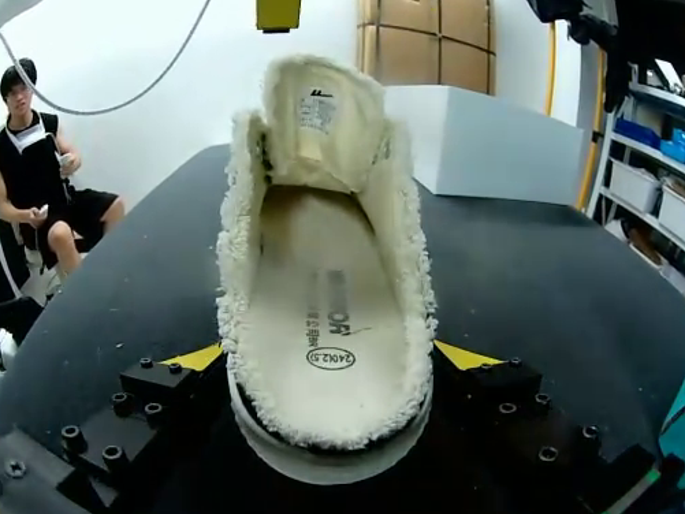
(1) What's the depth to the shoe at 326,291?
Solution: 135 millimetres
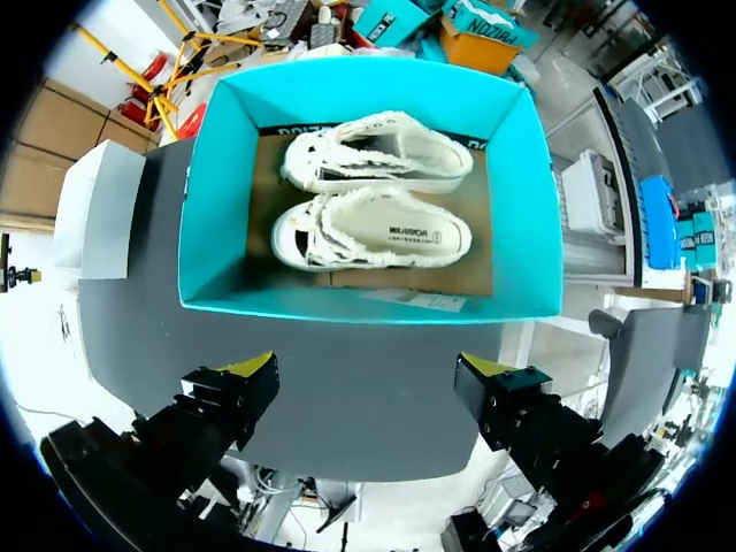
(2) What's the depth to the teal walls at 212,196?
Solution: 237 millimetres
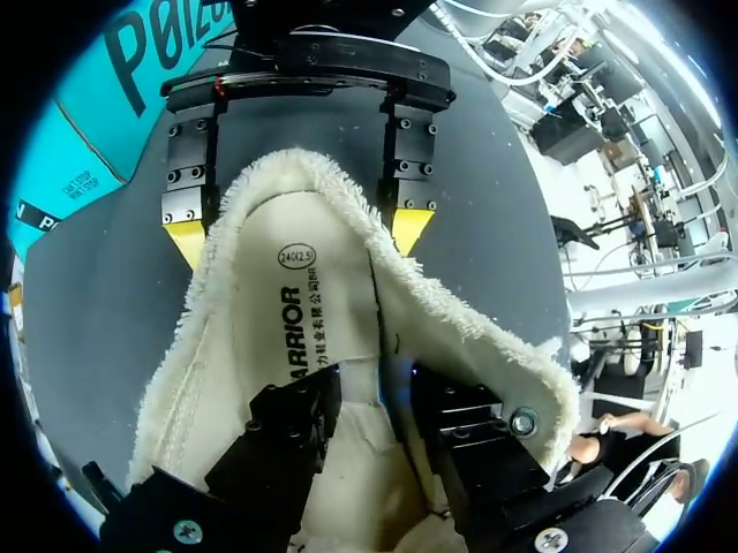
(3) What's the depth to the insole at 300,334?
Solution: 105 millimetres
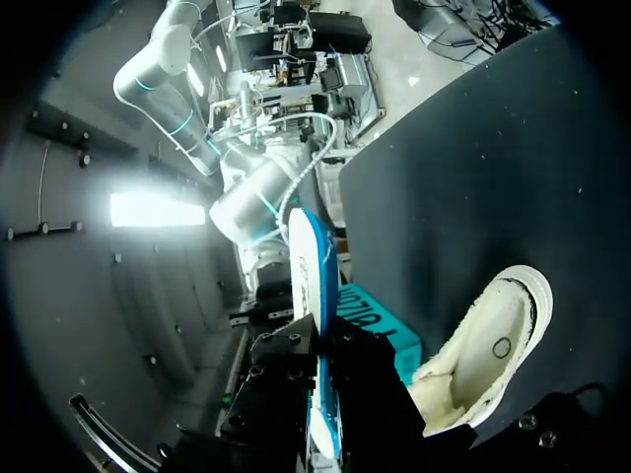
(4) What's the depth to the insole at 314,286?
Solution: 108 millimetres
